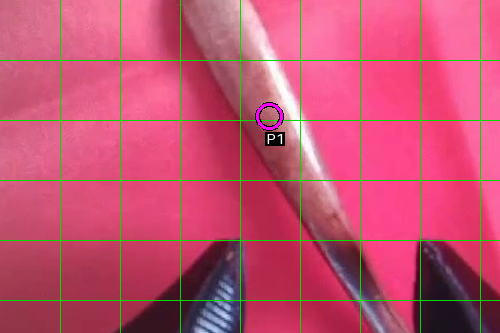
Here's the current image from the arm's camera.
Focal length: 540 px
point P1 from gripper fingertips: 1.6 inches
